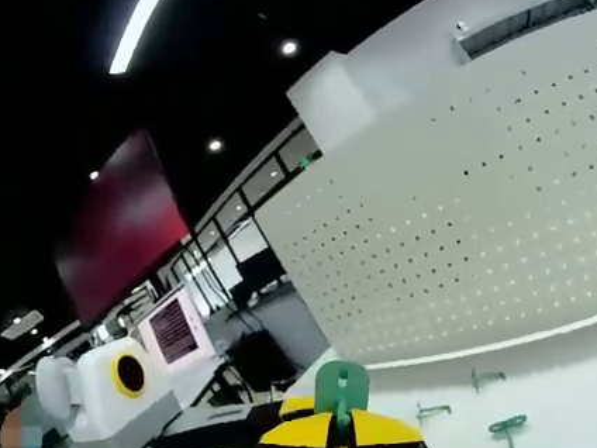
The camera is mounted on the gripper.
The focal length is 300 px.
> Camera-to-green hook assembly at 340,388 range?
0.12 meters
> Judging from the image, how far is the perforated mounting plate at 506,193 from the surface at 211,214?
5.65 meters
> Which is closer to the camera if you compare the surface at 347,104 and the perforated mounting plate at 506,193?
the perforated mounting plate at 506,193
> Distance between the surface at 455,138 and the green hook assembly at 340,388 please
0.32 meters
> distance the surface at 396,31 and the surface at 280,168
2.48 meters
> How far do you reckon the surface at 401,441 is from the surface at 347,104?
2.89 meters
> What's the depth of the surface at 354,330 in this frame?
0.51 meters
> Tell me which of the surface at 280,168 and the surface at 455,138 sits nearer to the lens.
the surface at 455,138
